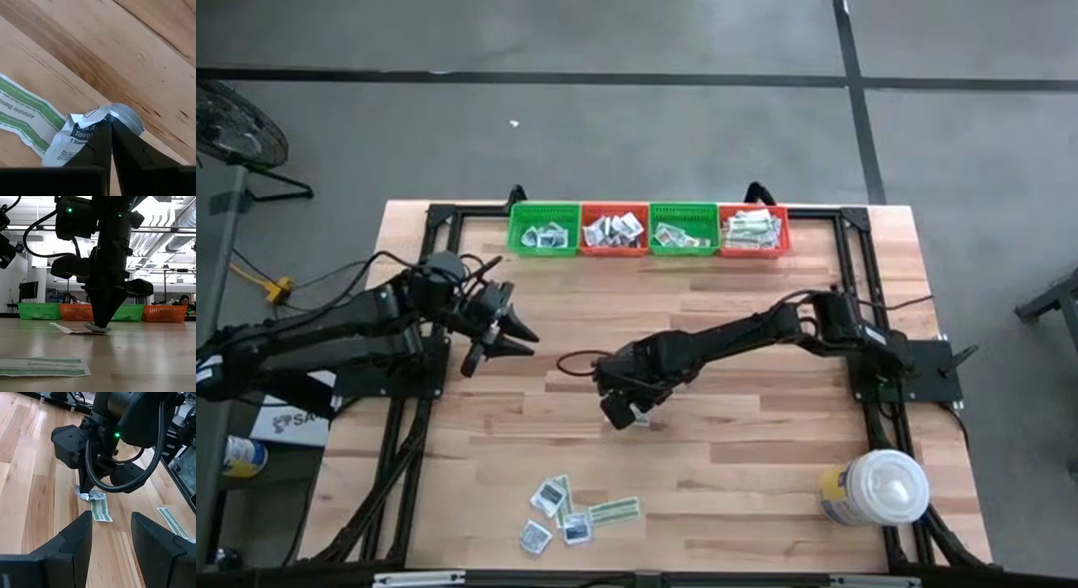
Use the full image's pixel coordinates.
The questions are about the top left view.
The lateral correction needed for the pale-green strip packet near (17, 111) is to the left.
The fingertips would draw level with the pale-green strip packet near (17, 111) after a forward move of 6 millimetres.
In the tool frame, the up-or-down offset from the tool line to the pale-green strip packet near (17, 111) is 9 millimetres up.
